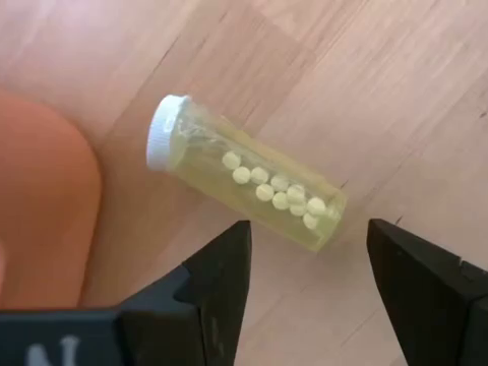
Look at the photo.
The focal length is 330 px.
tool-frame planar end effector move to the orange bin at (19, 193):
78 millimeters to the left / 24 millimeters up.
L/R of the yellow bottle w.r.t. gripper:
Left.
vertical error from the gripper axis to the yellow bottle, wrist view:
16 millimeters up.
